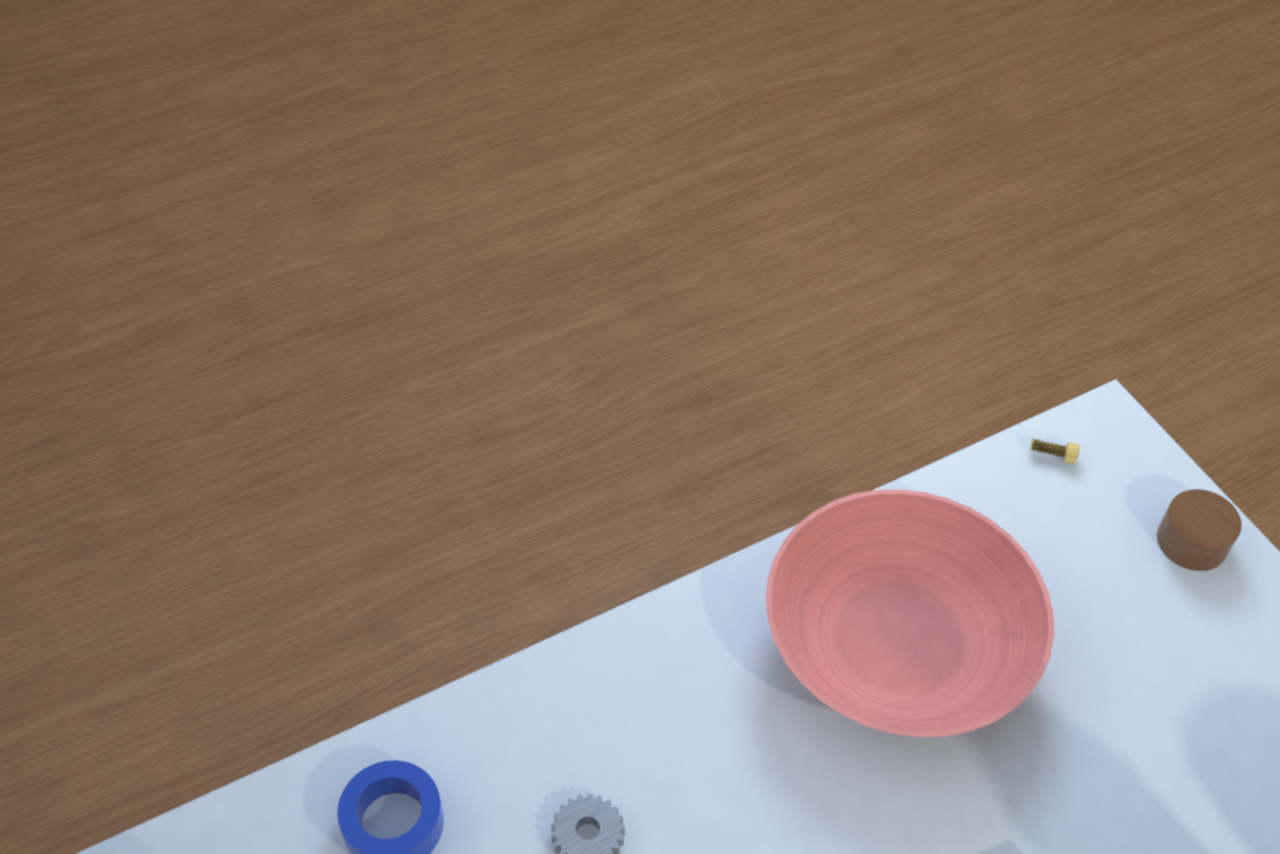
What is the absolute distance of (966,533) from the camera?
0.83 meters

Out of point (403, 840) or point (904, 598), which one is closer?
point (403, 840)

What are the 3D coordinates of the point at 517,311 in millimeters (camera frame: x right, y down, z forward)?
(-146, -138, 1783)

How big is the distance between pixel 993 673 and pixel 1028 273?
1.13 metres

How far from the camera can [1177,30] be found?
213.2cm

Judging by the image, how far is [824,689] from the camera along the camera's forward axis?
774 mm

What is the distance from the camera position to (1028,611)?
31.40 inches

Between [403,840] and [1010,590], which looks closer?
[403,840]

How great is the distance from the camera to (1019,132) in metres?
1.99

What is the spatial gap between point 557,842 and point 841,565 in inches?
8.73

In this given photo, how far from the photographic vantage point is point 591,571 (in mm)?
1559

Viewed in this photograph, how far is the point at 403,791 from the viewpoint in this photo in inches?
29.70

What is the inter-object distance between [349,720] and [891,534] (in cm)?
77.8

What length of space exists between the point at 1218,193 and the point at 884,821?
141.9 cm

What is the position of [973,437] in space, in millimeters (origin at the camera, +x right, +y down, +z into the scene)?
(373, 12, 1675)

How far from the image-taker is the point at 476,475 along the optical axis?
5.359 feet

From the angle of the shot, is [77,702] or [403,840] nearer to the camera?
[403,840]
